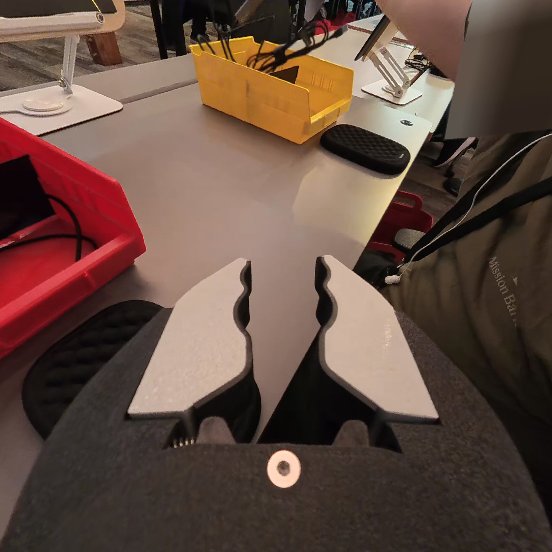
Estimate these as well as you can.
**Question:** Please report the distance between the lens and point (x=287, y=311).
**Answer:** 30.5 cm

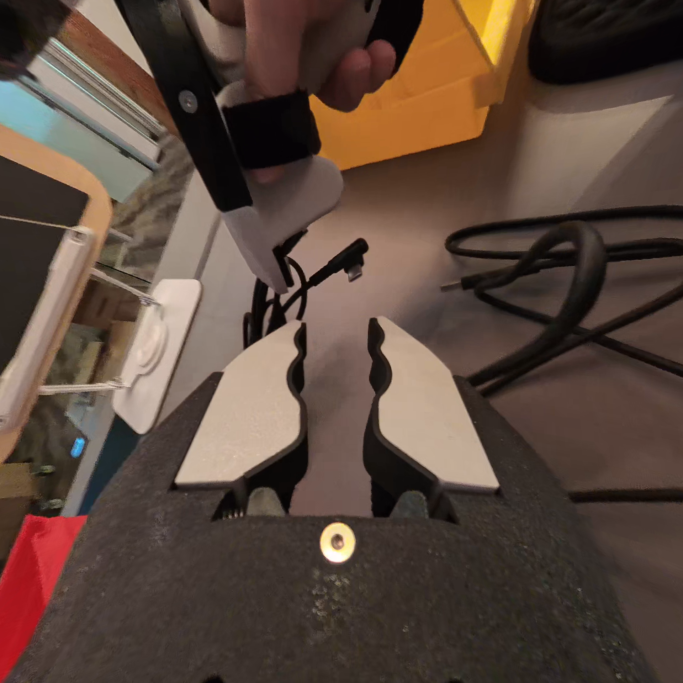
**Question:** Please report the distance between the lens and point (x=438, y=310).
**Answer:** 20.0 cm

